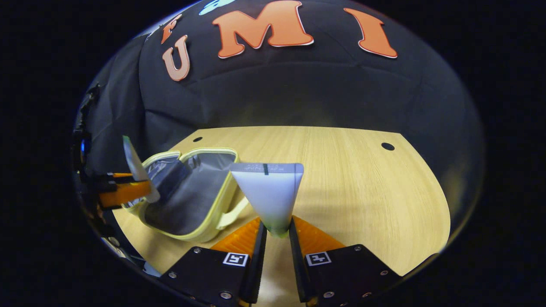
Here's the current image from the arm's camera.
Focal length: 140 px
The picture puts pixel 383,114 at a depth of 436 millimetres.
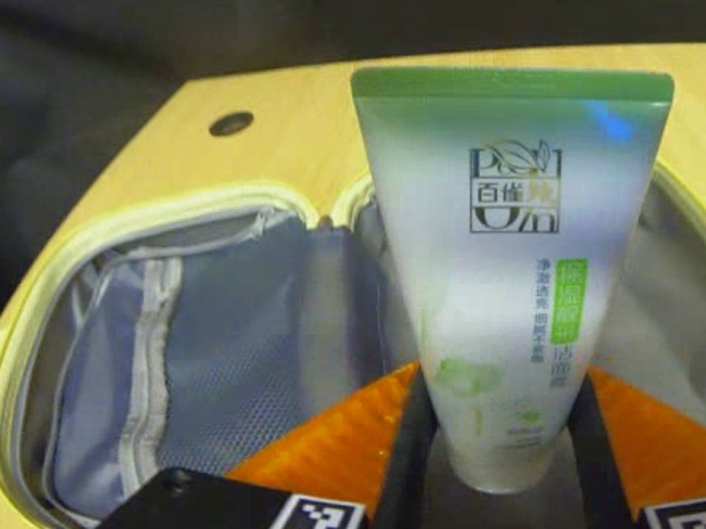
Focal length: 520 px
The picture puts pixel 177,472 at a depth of 91 millimetres.
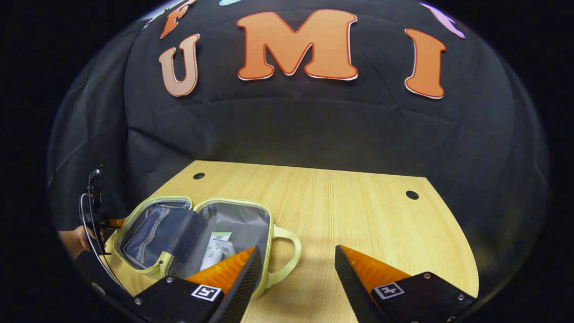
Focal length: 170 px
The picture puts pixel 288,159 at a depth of 671 millimetres.
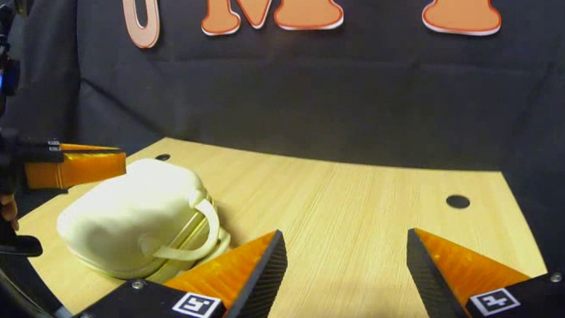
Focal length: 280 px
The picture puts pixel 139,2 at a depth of 615 millimetres.
